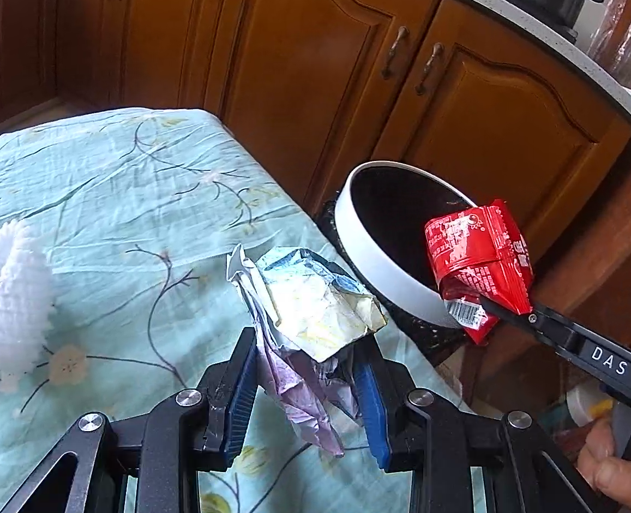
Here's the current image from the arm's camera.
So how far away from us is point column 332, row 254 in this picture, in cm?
About 28.0 cm.
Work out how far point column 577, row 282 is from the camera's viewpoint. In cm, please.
About 56.4 cm.
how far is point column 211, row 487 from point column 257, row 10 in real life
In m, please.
About 0.804 m.
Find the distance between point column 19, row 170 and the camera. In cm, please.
About 23.1 cm.
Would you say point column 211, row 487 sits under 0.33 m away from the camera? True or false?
True.
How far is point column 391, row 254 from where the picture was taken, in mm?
About 450 mm.
